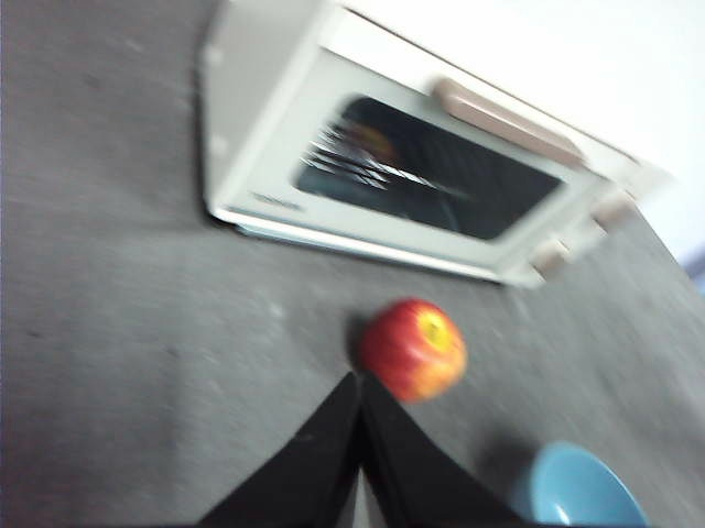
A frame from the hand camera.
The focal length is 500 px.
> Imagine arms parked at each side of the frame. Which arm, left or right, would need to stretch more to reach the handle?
Left.
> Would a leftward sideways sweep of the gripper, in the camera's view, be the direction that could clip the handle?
No.
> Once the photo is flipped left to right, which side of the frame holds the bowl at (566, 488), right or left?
Left.
